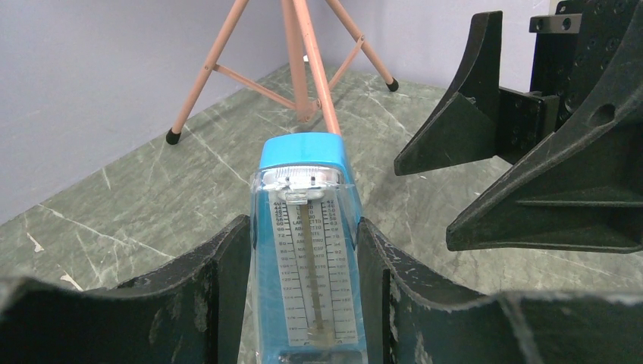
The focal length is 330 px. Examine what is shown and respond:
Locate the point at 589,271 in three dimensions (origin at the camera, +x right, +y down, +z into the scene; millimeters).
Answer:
(252, 82, 303)

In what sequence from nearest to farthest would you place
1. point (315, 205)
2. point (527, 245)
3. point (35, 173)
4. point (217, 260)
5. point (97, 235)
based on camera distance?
point (217, 260) < point (315, 205) < point (527, 245) < point (97, 235) < point (35, 173)

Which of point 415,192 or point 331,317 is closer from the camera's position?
point 331,317

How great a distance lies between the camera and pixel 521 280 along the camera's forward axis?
0.30 meters

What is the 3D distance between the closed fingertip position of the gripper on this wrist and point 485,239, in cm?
8.4

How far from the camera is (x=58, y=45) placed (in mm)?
418

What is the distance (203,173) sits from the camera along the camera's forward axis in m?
0.47

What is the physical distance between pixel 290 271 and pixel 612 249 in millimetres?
141

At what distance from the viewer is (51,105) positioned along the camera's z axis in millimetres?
431

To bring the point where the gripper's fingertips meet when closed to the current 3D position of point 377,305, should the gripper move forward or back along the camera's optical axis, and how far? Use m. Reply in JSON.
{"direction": "back", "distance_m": 0.062}

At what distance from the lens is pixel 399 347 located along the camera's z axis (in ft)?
0.22

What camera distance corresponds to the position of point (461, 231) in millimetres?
152

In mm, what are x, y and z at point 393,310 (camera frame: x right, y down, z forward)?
(16, 27, 71)

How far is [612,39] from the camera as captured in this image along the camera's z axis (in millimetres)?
142

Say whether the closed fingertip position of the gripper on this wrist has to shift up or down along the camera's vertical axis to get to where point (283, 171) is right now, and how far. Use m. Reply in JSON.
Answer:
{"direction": "up", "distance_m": 0.022}

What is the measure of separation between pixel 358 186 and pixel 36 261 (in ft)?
1.26

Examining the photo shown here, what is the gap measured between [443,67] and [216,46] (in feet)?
1.44

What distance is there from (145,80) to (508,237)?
553 mm

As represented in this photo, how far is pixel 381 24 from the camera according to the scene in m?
0.67

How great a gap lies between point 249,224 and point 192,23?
1.784 feet

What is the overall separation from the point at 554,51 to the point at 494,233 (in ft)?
0.40

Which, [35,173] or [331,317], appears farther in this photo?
[35,173]

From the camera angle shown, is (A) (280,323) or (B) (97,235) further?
(B) (97,235)

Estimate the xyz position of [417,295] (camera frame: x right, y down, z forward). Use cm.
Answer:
(1.9, 2.2, 6.4)

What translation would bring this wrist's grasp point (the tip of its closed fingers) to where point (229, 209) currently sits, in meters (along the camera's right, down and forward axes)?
(-0.108, 0.014, 0.259)

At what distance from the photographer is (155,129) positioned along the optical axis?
1.820ft

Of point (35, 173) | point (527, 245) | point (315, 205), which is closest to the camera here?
point (315, 205)
